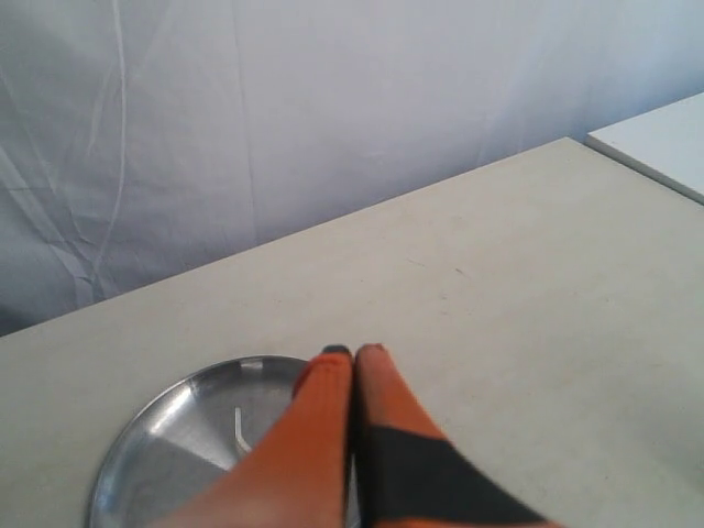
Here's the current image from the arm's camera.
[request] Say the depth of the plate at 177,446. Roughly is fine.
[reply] 51 cm
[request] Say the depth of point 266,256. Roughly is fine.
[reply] 74 cm
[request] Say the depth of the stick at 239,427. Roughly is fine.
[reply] 53 cm
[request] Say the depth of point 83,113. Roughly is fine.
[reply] 62 cm
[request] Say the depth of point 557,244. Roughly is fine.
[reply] 77 cm
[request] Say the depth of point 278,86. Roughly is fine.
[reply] 70 cm
